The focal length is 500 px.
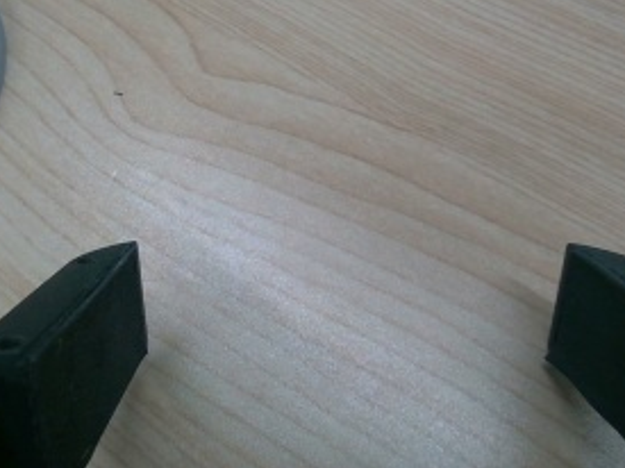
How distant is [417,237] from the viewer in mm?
114

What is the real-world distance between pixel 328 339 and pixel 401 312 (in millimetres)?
17

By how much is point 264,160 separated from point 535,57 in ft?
0.27

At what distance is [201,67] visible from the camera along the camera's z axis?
0.463 ft

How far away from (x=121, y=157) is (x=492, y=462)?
110mm

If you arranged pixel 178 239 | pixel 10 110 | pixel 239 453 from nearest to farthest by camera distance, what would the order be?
pixel 239 453
pixel 178 239
pixel 10 110

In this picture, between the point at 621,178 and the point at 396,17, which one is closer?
the point at 621,178

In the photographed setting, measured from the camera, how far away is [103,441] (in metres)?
0.10

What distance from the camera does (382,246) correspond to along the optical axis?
0.373ft

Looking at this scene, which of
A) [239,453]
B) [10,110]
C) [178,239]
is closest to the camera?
[239,453]

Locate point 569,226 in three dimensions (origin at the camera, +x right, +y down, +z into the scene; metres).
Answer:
(0.059, -0.002, 0.115)

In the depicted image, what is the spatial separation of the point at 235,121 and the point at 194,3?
5.1 cm

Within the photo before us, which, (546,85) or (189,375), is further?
(546,85)

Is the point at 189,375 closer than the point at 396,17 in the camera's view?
Yes

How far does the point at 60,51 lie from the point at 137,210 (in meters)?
0.07

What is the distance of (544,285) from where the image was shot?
108mm

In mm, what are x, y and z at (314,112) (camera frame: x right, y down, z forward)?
(1, -32, 132)

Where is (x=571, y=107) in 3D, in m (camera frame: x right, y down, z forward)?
(0.068, -0.033, 0.131)

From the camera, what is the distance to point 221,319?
4.20 inches

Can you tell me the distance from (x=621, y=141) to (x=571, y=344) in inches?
2.68

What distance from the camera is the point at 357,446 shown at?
0.310 feet

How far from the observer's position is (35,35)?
0.491ft

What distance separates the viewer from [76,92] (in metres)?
0.14
